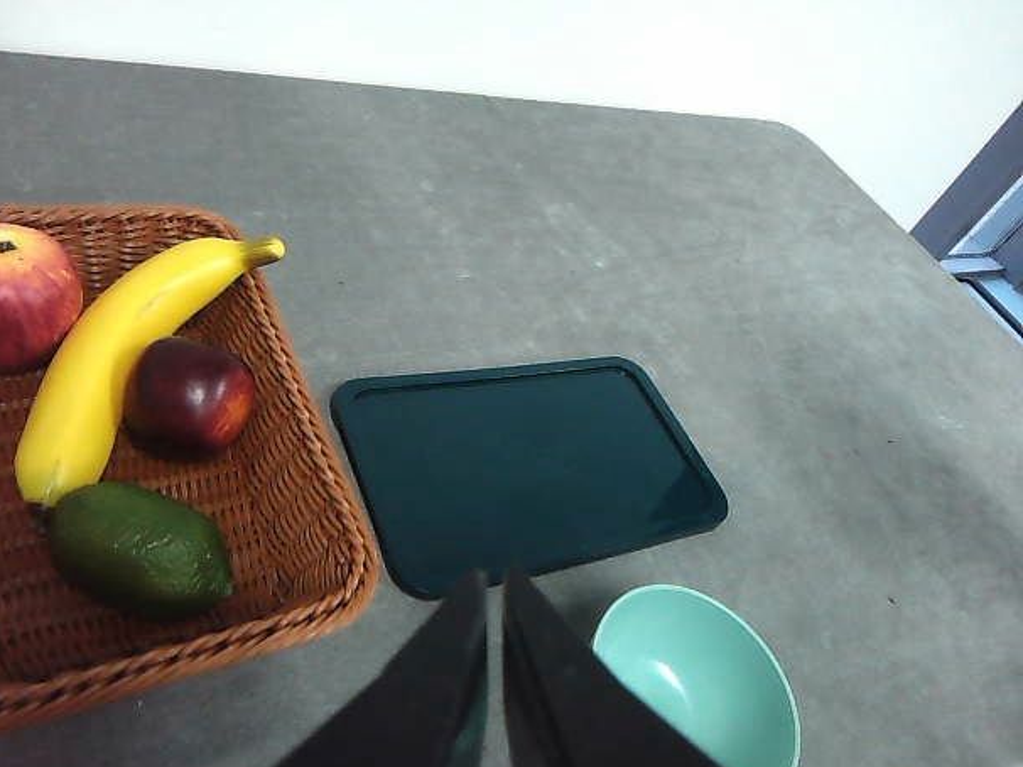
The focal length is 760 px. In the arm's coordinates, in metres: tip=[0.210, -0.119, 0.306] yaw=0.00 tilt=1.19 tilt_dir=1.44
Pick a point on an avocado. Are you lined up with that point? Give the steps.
Avocado: pixel (132, 544)
Where the gripper would land, going straight down: below the image
Gap right in the image ~ -0.102 m
Gap up in the image ~ 0.138 m
Image right, in the arm's axes = (cos(yaw), sin(yaw)) = (cos(0.00), sin(0.00)) = (1.000, 0.000)
Image up, in the arm's axes = (-sin(yaw), cos(yaw)) = (0.000, 1.000)
Move = gap right * image right + gap up * image up = -0.102 * (1.000, 0.000) + 0.138 * (0.000, 1.000) = (-0.102, 0.138) m
New position = tip + move = (0.210, -0.119) + (-0.102, 0.138) = (0.108, 0.019) m
Distance to move = sqrt((-0.102)**2 + 0.138**2) = 0.172 m
Lined up (within 0.02 m)? 0.172 >= 0.02, so no
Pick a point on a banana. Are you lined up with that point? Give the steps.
Banana: pixel (68, 438)
Where the gripper would land, going straight down: below the image
Gap right in the image ~ -0.151 m
Gap up in the image ~ 0.196 m
Image right, in the arm's axes = (cos(yaw), sin(yaw)) = (cos(0.00), sin(0.00)) = (1.000, 0.000)
Image up, in the arm's axes = (-sin(yaw), cos(yaw)) = (0.000, 1.000)
Move = gap right * image right + gap up * image up = -0.151 * (1.000, 0.000) + 0.196 * (0.000, 1.000) = (-0.151, 0.196) m
New position = tip + move = (0.210, -0.119) + (-0.151, 0.196) = (0.059, 0.077) m
Distance to move = sqrt((-0.151)**2 + 0.196**2) = 0.247 m
Lined up (within 0.02 m)? 0.247 >= 0.02, so no
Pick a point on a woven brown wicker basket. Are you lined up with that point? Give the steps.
Woven brown wicker basket: pixel (34, 651)
Where the gripper would land, going straight down: below the image
Gap right in the image ~ -0.134 m
Gap up in the image ~ 0.108 m
Image right, in the arm's axes = (cos(yaw), sin(yaw)) = (cos(0.00), sin(0.00)) = (1.000, 0.000)
Image up, in the arm's axes = (-sin(yaw), cos(yaw)) = (0.000, 1.000)
Move = gap right * image right + gap up * image up = -0.134 * (1.000, 0.000) + 0.108 * (0.000, 1.000) = (-0.134, 0.108) m
New position = tip + move = (0.210, -0.119) + (-0.134, 0.108) = (0.076, -0.011) m
Distance to move = sqrt((-0.134)**2 + 0.108**2) = 0.172 m
Lined up (within 0.02 m)? 0.172 >= 0.02, so no
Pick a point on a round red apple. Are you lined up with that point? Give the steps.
Round red apple: pixel (12, 286)
Where the gripper would land, going straight down: below the image
Gap right in the image ~ -0.197 m
Gap up in the image ~ 0.254 m
Image right, in the arm's axes = (cos(yaw), sin(yaw)) = (cos(0.00), sin(0.00)) = (1.000, 0.000)
Image up, in the arm's axes = (-sin(yaw), cos(yaw)) = (0.000, 1.000)
Move = gap right * image right + gap up * image up = -0.197 * (1.000, 0.000) + 0.254 * (0.000, 1.000) = (-0.197, 0.254) m
New position = tip + move = (0.210, -0.119) + (-0.197, 0.254) = (0.013, 0.135) m
Distance to move = sqrt((-0.197)**2 + 0.254**2) = 0.321 m
Lined up (within 0.02 m)? 0.321 >= 0.02, so no
